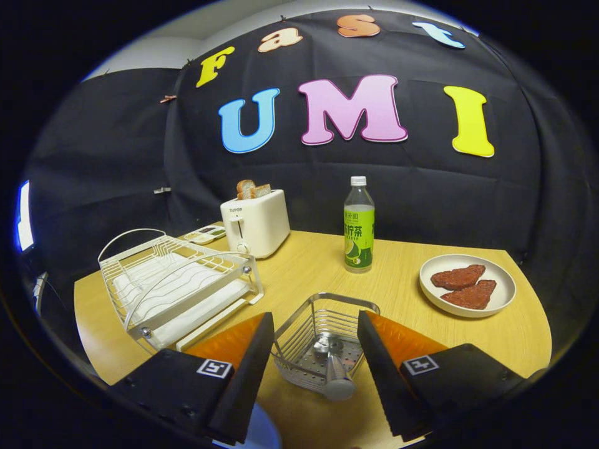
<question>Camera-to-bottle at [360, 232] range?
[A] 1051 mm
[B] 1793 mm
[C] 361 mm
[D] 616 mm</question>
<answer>C</answer>
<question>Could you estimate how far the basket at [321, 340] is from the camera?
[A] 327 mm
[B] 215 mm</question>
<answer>B</answer>
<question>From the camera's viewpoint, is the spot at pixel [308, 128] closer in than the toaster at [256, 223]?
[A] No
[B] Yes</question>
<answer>A</answer>
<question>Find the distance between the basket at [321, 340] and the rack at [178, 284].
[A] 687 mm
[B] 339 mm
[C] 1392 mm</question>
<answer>B</answer>
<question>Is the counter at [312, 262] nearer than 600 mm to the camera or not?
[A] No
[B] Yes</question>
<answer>B</answer>
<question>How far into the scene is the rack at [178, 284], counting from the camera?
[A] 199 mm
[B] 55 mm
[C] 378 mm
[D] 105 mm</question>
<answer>C</answer>
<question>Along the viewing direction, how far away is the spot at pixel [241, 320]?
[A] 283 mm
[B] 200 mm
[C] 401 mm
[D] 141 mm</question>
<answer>A</answer>
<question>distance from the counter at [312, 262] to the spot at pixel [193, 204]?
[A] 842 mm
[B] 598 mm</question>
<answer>A</answer>
